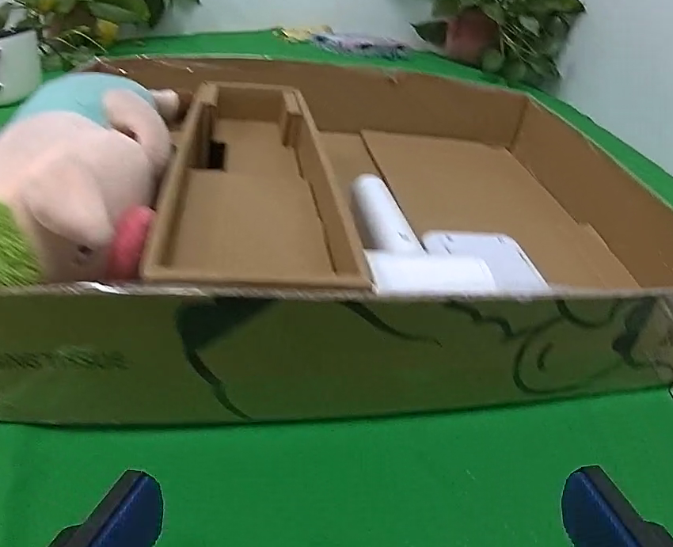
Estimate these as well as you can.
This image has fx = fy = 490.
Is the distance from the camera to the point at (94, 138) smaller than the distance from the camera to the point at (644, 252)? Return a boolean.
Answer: true
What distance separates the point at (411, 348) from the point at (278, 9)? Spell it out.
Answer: one hundred thirty-one centimetres
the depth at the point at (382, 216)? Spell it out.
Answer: thirty centimetres
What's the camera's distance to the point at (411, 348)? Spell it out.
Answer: twenty-two centimetres
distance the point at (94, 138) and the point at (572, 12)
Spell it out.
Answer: one hundred twenty-three centimetres
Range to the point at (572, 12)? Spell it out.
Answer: one hundred one centimetres
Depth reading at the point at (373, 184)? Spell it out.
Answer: thirty-five centimetres
